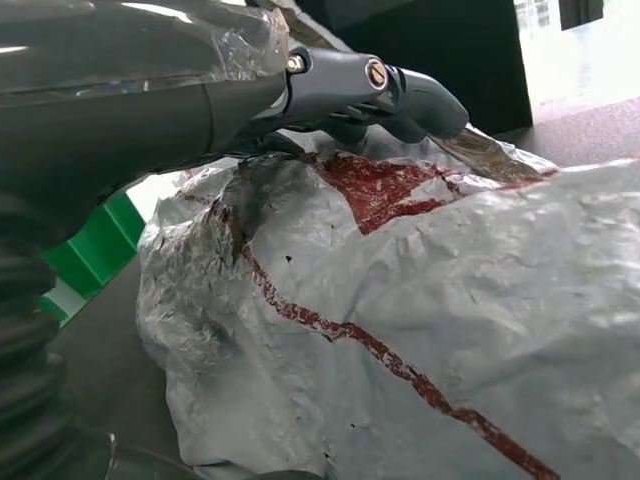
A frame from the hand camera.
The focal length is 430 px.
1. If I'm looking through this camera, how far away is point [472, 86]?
21.7 centimetres from the camera.
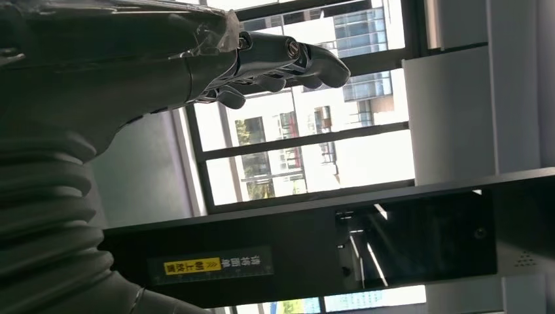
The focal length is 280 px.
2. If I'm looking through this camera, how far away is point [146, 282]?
40.4 centimetres from the camera.
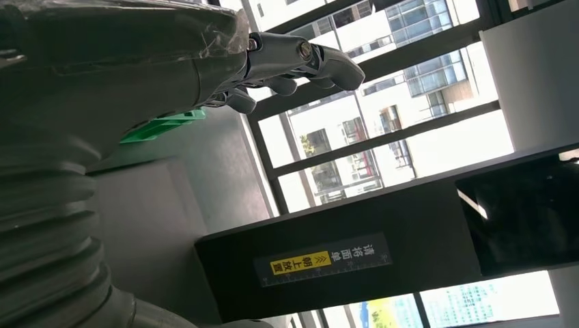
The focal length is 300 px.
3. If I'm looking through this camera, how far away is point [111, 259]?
31.8 centimetres from the camera.
